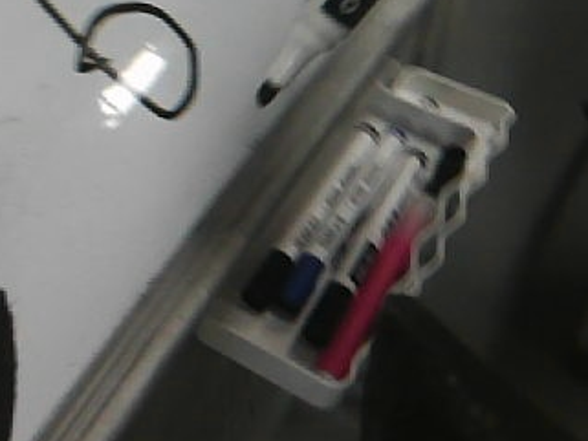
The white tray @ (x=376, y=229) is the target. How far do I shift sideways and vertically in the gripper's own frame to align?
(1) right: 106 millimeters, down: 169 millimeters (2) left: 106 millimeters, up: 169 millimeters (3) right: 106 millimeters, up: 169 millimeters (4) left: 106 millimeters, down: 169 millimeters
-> (1) right: 106 millimeters, down: 169 millimeters
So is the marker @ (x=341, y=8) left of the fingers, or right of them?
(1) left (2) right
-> (2) right
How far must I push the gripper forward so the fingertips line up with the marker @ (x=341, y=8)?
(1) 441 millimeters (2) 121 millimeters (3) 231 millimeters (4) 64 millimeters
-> (2) 121 millimeters
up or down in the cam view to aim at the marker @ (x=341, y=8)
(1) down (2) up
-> (2) up
